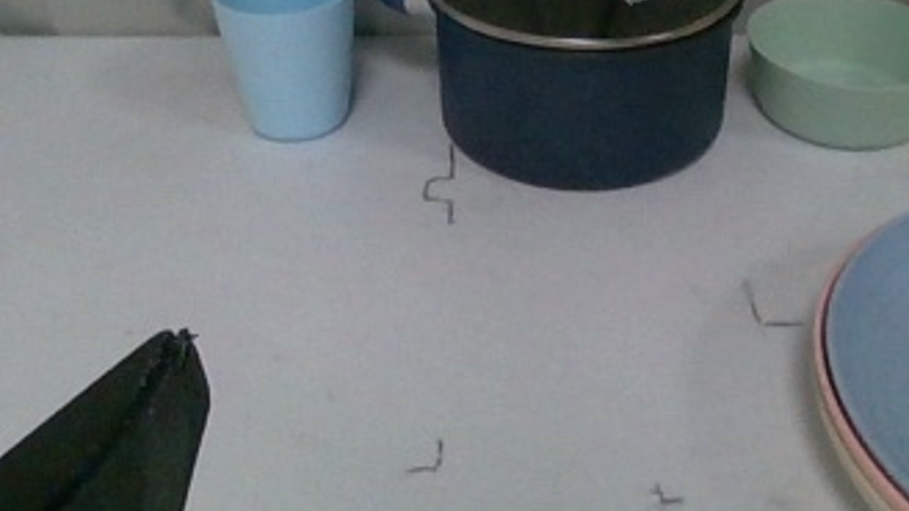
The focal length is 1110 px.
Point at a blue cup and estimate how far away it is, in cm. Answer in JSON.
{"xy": [283, 9], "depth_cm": 61.2}
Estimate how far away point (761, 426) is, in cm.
43.1
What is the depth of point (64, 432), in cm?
8.3
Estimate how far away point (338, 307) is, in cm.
49.2
